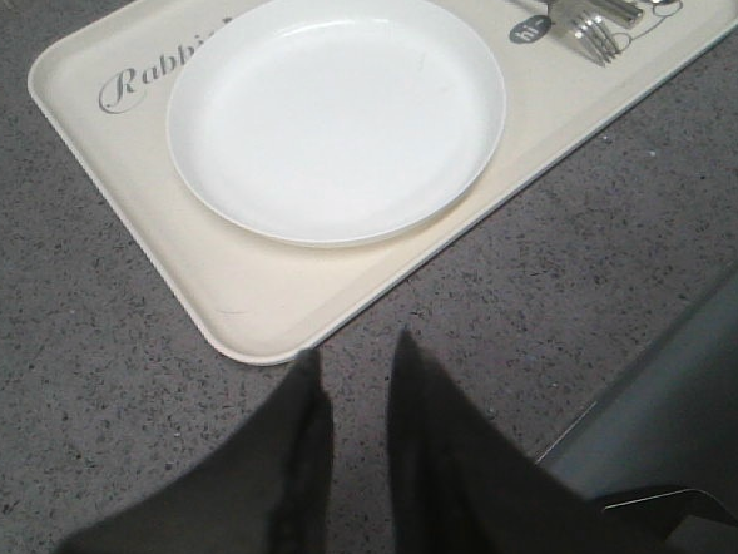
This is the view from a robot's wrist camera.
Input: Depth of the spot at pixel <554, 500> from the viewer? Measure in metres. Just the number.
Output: 0.070
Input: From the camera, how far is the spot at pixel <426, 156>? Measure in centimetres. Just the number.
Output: 32.9
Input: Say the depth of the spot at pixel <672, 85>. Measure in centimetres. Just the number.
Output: 34.6
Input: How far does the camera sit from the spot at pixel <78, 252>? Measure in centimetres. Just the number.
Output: 31.9
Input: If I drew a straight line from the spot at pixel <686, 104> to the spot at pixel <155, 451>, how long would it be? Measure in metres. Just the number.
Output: 0.324
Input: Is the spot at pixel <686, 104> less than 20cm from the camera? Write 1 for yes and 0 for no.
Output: 0
